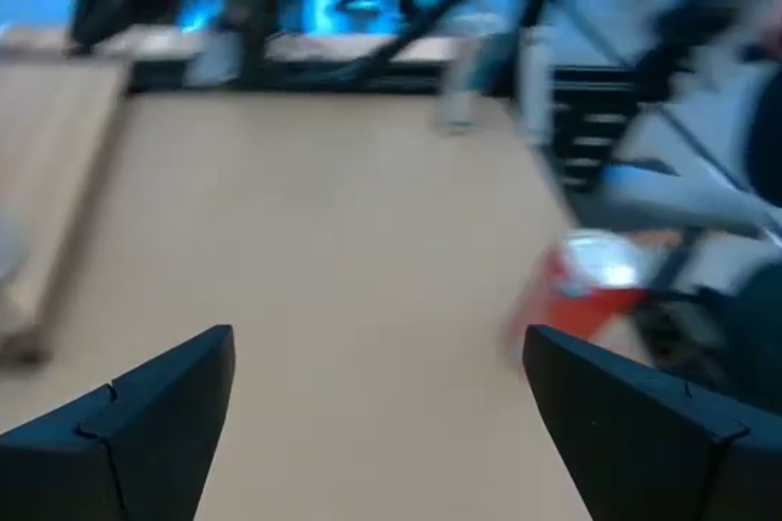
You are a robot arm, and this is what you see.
The camera is separated from the can at pixel (588,284) by 0.327 m.
With the gripper as reference, the can at pixel (588,284) sits to the right.
